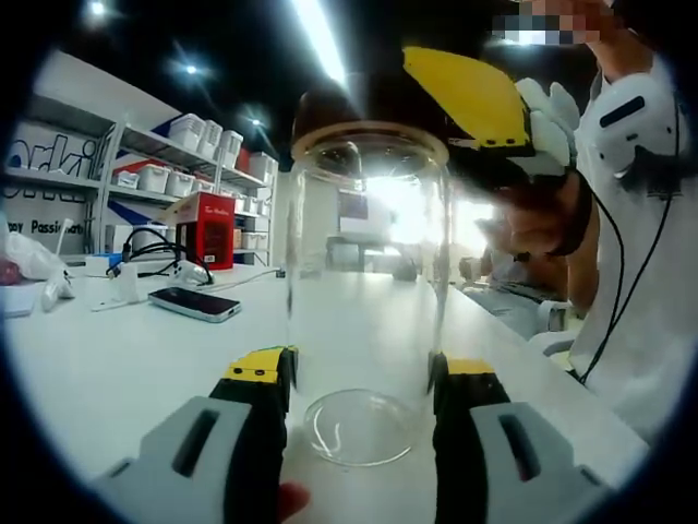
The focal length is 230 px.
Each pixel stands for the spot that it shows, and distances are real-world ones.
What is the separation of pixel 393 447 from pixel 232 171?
3349mm

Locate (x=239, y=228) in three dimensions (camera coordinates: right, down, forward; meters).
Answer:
(-1.730, -0.407, 3.093)

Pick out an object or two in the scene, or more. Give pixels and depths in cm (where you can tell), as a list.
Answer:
- white table [121, 360]
- phone [195, 305]: 26.7 cm
- clear glass coffee can [364, 251]
- lid [349, 104]: 7.1 cm
- red box [206, 229]: 65.5 cm

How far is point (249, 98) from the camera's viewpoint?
262.0 cm

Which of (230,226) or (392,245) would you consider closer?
(392,245)

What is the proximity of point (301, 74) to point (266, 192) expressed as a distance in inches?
83.76

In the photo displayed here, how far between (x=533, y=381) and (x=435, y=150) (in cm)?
19.5

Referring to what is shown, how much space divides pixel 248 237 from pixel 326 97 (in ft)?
10.812

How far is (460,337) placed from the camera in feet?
0.814

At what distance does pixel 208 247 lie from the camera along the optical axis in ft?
2.195

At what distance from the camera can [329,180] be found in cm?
8.0

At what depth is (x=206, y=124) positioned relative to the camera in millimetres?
2047

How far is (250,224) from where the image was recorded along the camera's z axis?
130.53 inches

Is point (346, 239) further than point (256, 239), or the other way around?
point (256, 239)

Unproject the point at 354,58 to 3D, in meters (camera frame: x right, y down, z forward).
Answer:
(-0.016, -2.242, 1.907)

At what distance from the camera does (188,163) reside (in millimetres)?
2148

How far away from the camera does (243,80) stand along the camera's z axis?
2149 mm
